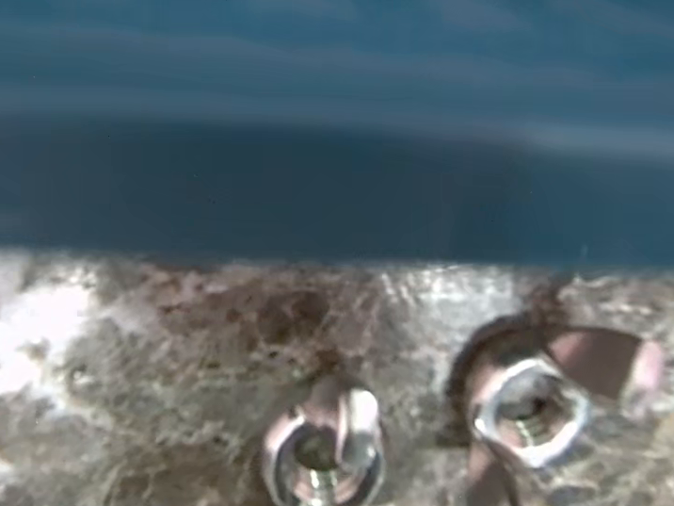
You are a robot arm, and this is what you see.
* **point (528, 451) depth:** 10.9 cm
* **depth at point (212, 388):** 10.1 cm
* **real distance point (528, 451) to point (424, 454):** 1.7 cm
